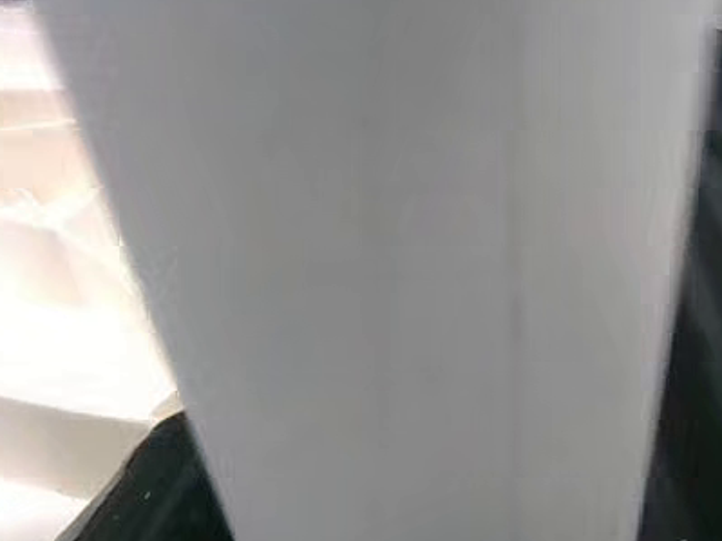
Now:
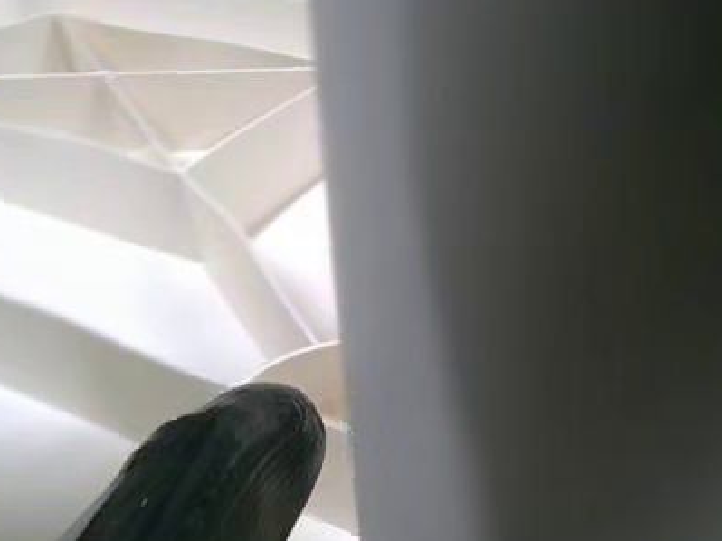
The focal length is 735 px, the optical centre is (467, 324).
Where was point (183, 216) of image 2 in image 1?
[67, 269]
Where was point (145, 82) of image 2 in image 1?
[7, 140]
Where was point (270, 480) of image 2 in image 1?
on the gripper
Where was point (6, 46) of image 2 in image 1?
out of view
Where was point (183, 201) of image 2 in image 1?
[66, 255]
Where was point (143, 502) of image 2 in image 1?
on the gripper
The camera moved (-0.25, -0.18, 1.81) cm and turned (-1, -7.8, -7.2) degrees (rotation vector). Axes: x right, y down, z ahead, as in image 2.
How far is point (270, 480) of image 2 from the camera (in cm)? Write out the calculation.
Same point in image 1: it moves with the camera, so can't triangulate
Depth by eye ≈ 7.5 cm
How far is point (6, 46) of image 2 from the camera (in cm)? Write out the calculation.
Same point in image 1: out of view, so can't triangulate
Depth by eye ≈ 34.2 cm
